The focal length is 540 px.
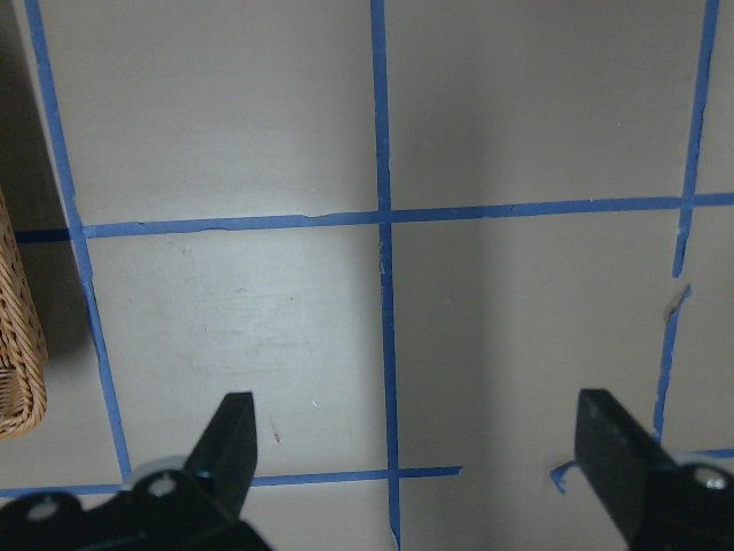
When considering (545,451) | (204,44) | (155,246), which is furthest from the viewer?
(545,451)

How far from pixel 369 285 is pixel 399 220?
2.28 inches

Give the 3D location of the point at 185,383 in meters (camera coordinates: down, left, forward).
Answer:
(0.094, 0.163, 0.457)

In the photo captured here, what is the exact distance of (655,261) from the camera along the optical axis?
0.438m

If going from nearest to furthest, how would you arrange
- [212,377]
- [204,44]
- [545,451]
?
[204,44] → [212,377] → [545,451]

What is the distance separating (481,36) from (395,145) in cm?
9.7

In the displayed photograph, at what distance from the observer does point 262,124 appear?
397mm

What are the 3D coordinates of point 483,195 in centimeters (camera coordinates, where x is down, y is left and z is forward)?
(-6.1, -8.3, 41.8)

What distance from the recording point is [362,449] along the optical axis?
48.2cm

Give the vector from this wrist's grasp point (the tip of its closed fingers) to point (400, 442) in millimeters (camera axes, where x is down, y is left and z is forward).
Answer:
(113, -10, 322)

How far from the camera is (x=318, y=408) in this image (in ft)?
1.535

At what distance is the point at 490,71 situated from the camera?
1.283 ft

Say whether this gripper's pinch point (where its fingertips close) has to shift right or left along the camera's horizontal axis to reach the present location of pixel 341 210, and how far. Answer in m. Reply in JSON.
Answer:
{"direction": "left", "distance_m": 0.039}

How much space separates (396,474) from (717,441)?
0.974ft

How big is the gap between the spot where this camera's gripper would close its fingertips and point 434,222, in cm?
27.7

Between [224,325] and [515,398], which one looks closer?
[224,325]

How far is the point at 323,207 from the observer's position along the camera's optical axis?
41.6 centimetres

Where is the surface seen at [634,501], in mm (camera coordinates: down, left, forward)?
(47, -53, 110)

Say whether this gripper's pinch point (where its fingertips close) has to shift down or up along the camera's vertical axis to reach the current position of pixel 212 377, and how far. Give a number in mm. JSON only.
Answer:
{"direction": "down", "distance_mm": 49}

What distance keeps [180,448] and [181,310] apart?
0.431 feet

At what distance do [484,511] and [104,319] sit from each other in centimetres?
38.0

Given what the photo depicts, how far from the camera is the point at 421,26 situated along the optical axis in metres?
0.381

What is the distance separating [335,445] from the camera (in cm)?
48.0

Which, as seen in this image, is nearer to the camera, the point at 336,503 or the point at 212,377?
the point at 212,377

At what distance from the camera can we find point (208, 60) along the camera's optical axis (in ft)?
1.255

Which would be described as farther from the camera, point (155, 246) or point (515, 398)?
point (515, 398)

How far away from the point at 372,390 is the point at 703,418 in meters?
0.302
